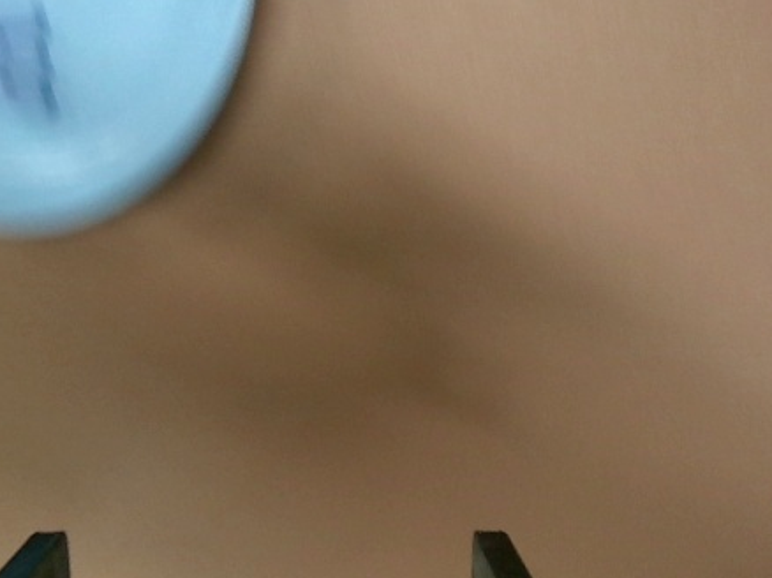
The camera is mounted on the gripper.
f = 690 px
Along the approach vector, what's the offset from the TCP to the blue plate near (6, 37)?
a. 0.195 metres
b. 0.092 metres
b. 0.092 metres
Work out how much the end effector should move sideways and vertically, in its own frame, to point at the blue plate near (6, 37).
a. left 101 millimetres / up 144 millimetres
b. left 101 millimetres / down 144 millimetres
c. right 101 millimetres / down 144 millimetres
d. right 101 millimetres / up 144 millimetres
a. left 101 millimetres / up 144 millimetres
